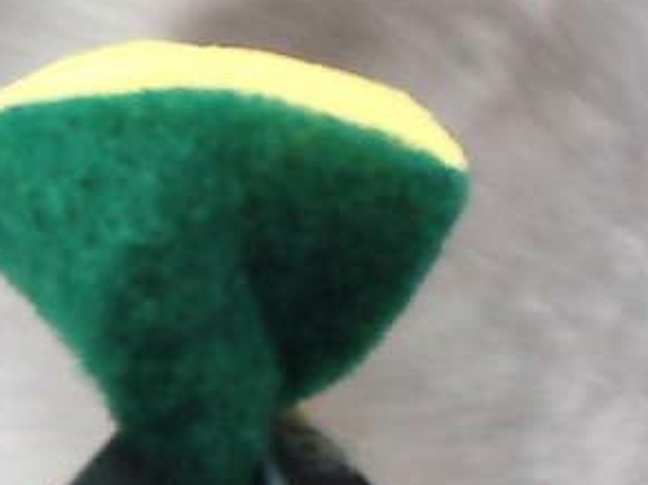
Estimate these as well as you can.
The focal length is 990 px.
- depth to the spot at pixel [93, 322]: 10 cm
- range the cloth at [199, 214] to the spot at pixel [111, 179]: 1 cm
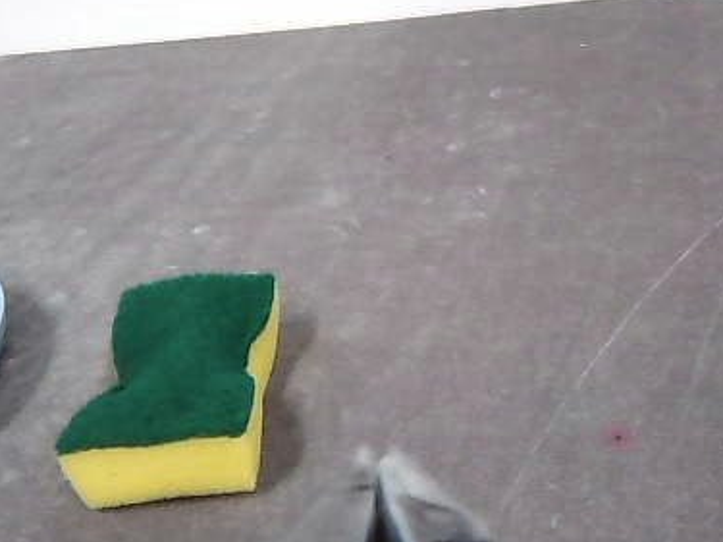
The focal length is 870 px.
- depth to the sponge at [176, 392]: 31 cm
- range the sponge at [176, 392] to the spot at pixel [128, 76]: 51 cm
